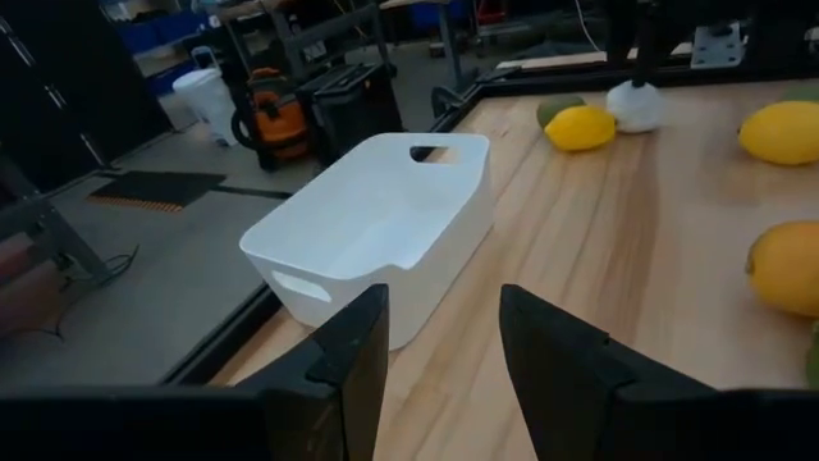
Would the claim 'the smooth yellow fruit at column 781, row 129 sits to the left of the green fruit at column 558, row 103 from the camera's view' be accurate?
no
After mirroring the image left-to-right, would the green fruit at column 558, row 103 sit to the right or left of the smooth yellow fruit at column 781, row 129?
right
